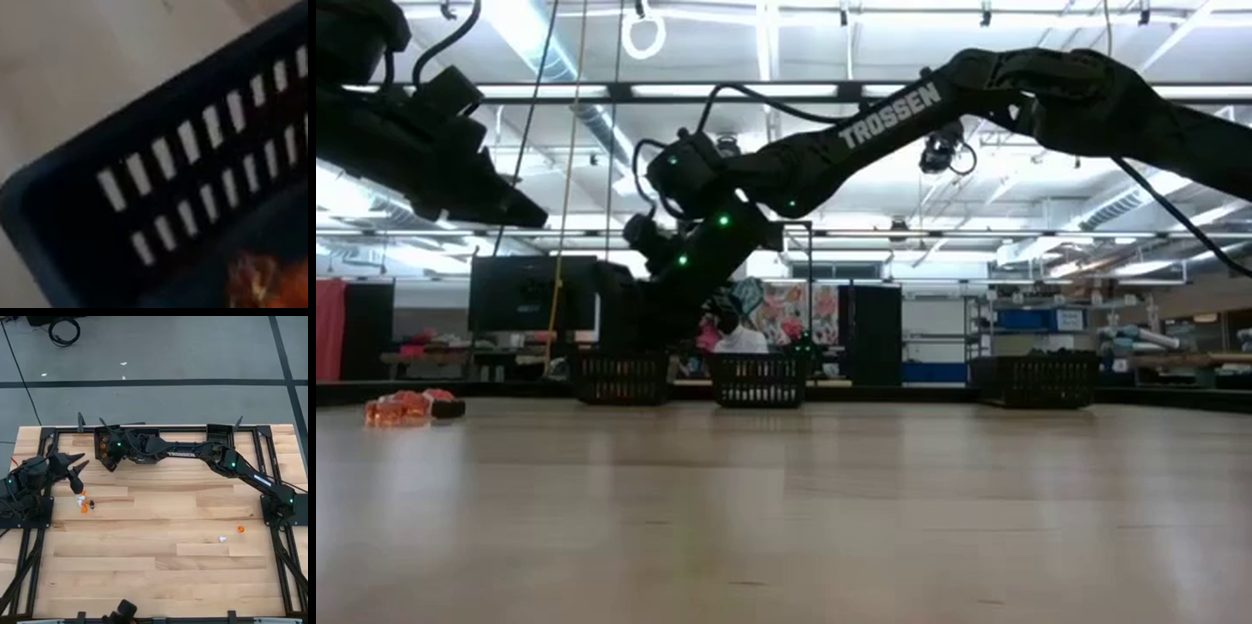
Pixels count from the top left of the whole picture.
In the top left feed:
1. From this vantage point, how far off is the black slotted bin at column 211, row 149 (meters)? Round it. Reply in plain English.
From the lens, the black slotted bin at column 211, row 149 is about 0.15 meters away.
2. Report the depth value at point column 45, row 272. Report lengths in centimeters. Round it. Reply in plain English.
Point column 45, row 272 sits 12 centimeters from the camera.
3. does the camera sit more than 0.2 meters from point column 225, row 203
no
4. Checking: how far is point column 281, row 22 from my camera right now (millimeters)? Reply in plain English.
From where the picture was taken, point column 281, row 22 is about 143 millimeters away.
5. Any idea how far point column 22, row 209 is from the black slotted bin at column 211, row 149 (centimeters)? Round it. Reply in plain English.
The real-world distance between point column 22, row 209 and the black slotted bin at column 211, row 149 is approximately 5 centimeters.
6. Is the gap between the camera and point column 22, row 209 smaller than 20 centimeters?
yes
